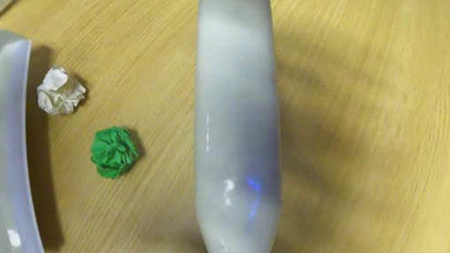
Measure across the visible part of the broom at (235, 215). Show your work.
True size ~ 3.0 cm
Edge pixels: (197, 215), (278, 215)
Size in the image = 278 - 197 = 81 px
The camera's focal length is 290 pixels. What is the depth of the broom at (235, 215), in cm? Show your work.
Depth = focal length * true size / size in the image = 290 * 3.0 / 81 = 10.7 cm
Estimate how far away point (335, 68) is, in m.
0.203
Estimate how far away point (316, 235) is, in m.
0.178
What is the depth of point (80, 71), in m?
0.203
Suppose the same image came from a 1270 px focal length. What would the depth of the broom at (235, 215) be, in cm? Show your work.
Depth = focal length * true size / size in the image = 1270 * 3.0 / 81 = 47.0 cm
